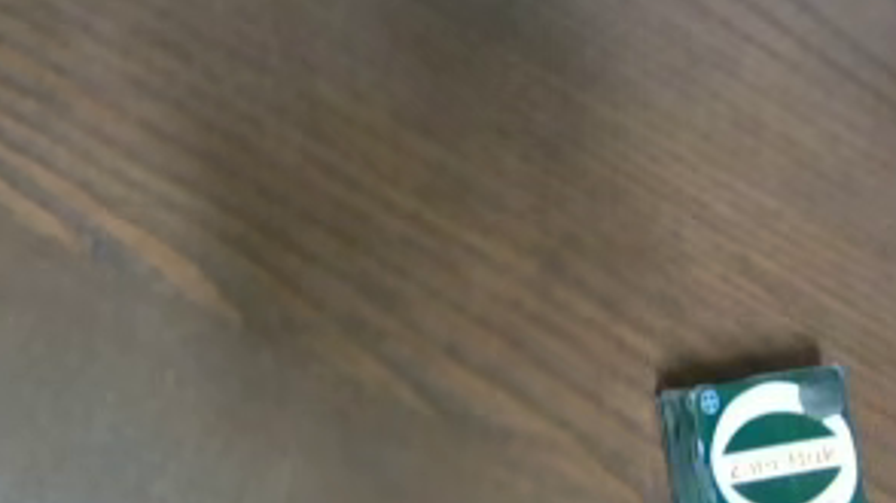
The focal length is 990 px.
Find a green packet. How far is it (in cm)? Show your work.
Location: (766, 474)
Edge pixels: (673, 480), (856, 449)
Span in pixels = √((856 − 673)² + (480 − 449)²) = 186 px
Actual span ≈ 6.6 cm
Distance from the camera = focal length × actual span / span in pixels = 990 × 6.6 / 186 = 35.1 cm
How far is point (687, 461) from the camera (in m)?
0.35
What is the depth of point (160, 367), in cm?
34.1
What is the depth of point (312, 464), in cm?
34.6
